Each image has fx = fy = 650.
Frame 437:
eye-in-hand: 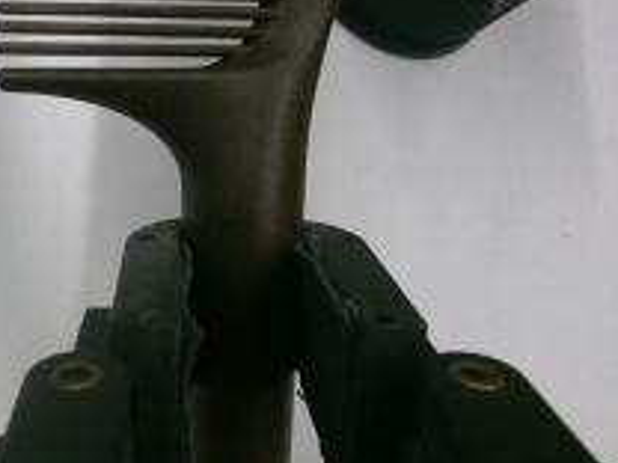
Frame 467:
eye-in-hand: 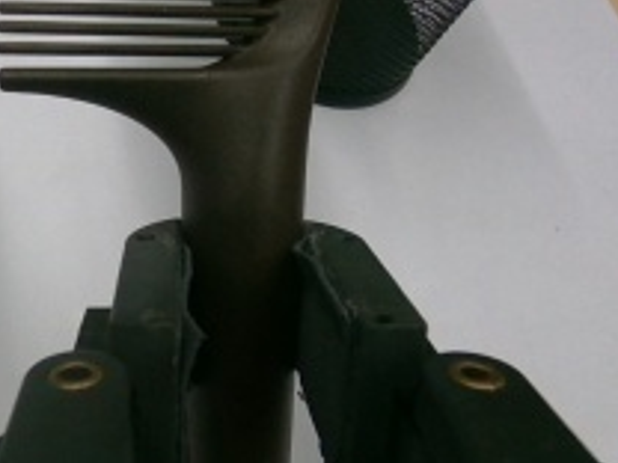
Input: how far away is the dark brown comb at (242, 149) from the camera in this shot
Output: 8.9 centimeters
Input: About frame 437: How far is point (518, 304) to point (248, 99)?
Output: 16.4 centimeters
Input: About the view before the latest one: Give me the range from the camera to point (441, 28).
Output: 21.8 centimeters
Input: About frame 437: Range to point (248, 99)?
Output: 8.8 centimeters
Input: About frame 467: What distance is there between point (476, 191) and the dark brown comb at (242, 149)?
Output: 16.9 centimeters
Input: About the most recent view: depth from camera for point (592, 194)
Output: 27.0 centimeters
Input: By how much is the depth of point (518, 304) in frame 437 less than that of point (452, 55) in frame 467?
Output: 4.9 centimeters
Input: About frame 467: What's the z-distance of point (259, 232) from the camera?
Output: 9.2 centimeters
